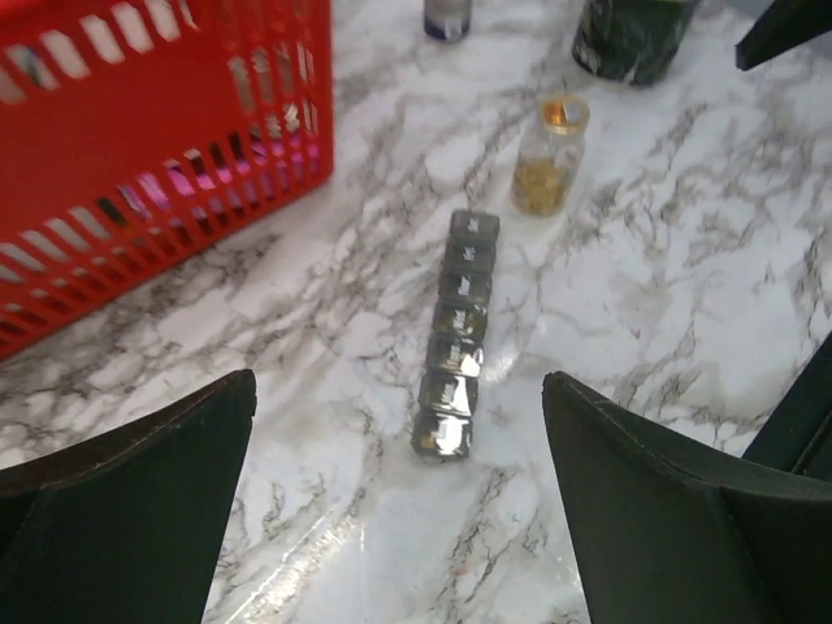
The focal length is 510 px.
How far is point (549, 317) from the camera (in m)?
0.404
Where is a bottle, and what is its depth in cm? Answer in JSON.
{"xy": [550, 155], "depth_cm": 38.6}
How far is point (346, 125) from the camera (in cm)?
49.2
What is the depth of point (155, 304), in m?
0.407
